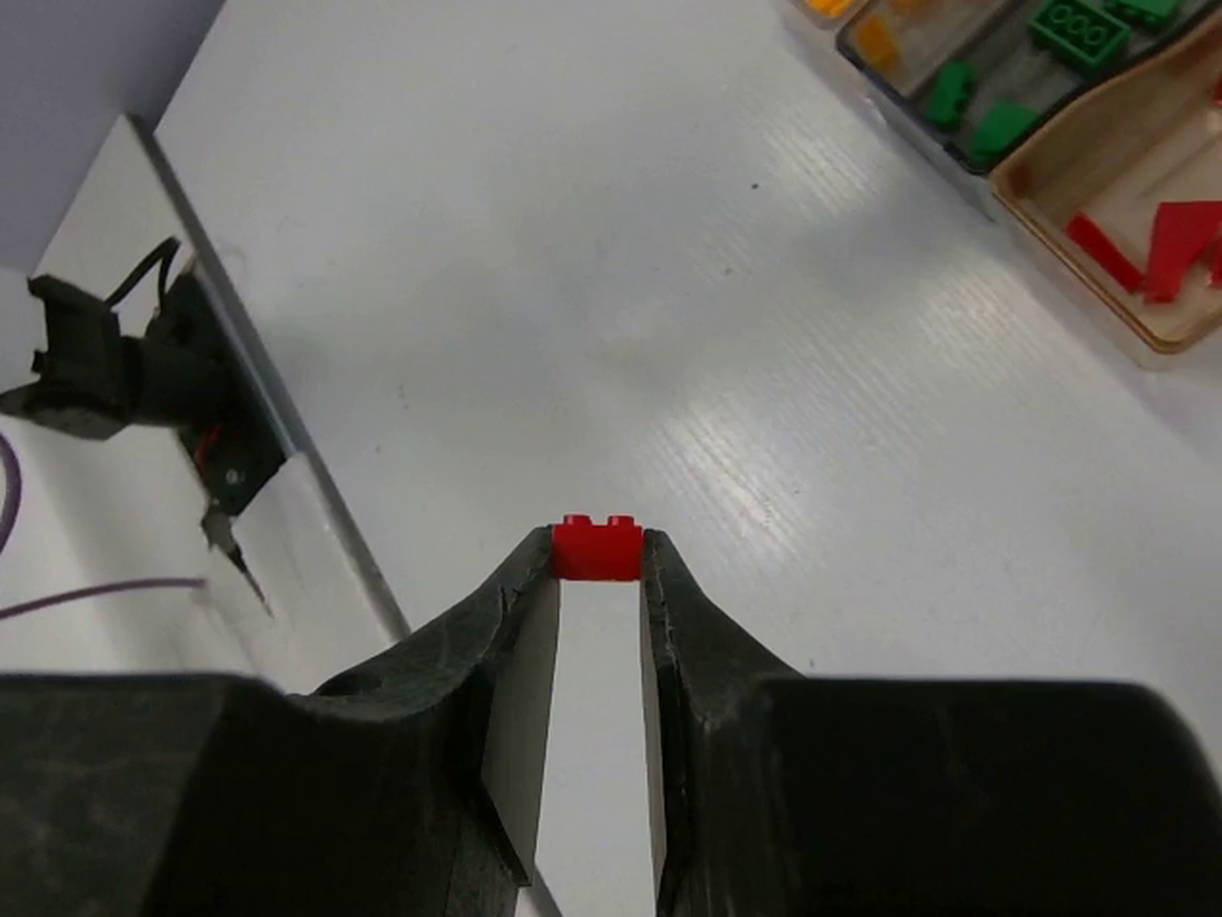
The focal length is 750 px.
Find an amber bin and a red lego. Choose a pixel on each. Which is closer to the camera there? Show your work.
Amber bin: pixel (1093, 207), depth ≈ 28.1 cm
Red lego: pixel (596, 547), depth ≈ 13.6 cm
Comparison: 13.6 < 28.1
Closer to the camera: red lego
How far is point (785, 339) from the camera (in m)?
0.343
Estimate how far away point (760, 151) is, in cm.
35.4
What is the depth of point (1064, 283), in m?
0.286
